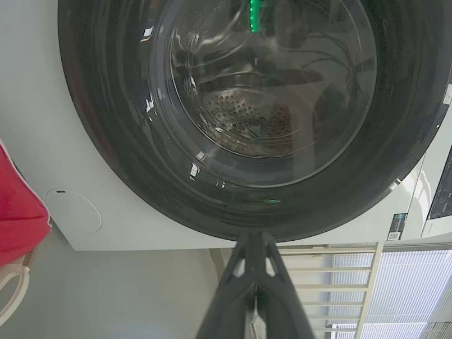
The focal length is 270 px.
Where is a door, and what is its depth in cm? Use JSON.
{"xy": [260, 191], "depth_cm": 41.7}
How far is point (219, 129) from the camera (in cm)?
42.1
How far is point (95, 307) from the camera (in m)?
0.641
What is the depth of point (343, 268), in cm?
159.9
